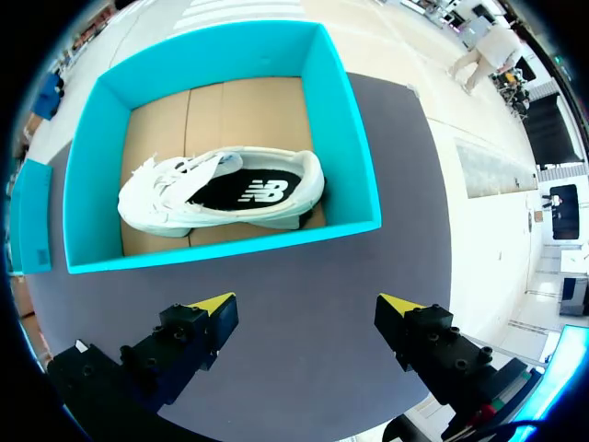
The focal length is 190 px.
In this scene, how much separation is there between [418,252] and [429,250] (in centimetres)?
3.6

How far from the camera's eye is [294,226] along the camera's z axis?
269mm

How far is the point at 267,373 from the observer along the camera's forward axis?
0.270 meters

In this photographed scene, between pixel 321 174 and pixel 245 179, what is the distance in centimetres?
10.3

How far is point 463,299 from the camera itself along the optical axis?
1386mm

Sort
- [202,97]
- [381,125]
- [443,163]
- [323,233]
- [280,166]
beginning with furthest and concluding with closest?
[443,163] → [381,125] → [202,97] → [280,166] → [323,233]

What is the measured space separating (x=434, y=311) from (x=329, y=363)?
316mm

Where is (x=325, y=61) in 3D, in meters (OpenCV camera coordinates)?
(0.024, -0.216, 0.184)

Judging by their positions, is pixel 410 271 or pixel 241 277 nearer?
pixel 241 277

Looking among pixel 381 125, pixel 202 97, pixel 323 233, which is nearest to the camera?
pixel 323 233

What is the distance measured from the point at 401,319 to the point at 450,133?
2190 millimetres

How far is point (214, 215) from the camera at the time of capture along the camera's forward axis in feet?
0.529

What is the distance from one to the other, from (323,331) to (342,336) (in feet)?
0.134

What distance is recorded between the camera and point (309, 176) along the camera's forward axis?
168 millimetres

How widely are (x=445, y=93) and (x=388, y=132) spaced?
2.354 m

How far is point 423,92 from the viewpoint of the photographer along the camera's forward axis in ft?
4.435

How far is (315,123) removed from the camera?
0.878 feet

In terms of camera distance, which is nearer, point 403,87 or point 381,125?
point 381,125

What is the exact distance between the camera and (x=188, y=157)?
24.8 centimetres

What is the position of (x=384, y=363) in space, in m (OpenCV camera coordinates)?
(0.169, 0.299, 0.322)

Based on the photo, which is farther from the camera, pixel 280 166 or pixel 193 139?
pixel 193 139

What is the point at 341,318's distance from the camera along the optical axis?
30.1 cm

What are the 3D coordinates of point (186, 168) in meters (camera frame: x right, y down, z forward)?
(-0.118, -0.057, 0.158)
